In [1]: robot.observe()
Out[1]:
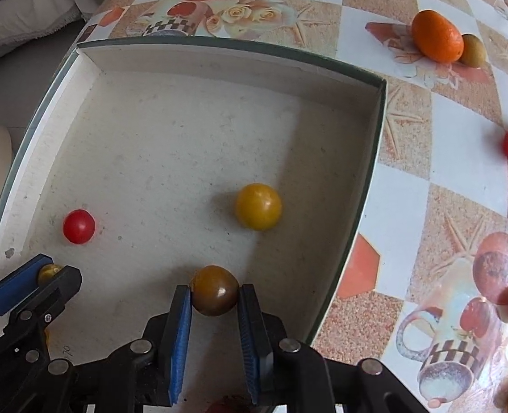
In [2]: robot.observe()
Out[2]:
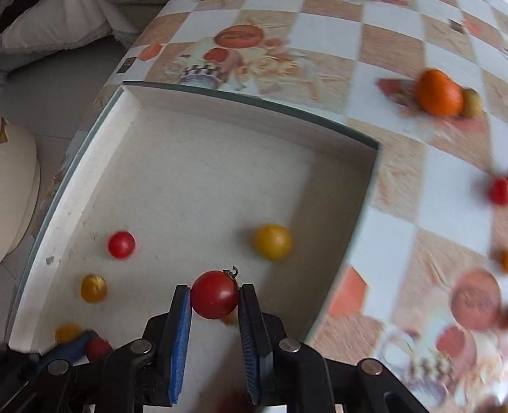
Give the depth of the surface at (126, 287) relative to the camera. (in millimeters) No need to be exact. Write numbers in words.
One hundred seventy-six millimetres
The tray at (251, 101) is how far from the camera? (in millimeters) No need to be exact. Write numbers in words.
One hundred sixty-nine millimetres
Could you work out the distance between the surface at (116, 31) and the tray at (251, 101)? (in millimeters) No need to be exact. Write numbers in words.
One thousand one hundred twenty millimetres
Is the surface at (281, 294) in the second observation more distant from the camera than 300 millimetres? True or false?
False
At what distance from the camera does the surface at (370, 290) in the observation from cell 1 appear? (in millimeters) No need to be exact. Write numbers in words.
One hundred twenty-two millimetres
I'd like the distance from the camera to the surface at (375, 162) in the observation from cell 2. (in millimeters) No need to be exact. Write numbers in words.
One hundred thirty-nine millimetres
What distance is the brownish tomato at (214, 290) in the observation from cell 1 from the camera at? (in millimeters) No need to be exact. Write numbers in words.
One hundred ten millimetres
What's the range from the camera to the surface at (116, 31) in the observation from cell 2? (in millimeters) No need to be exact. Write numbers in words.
Eight hundred seventy-five millimetres
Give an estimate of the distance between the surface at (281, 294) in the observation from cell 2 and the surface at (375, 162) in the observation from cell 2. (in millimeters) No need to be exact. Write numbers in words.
Ninety-three millimetres
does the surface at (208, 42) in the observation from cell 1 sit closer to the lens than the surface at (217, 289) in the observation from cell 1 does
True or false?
False
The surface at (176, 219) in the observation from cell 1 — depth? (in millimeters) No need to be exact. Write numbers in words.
One hundred forty millimetres
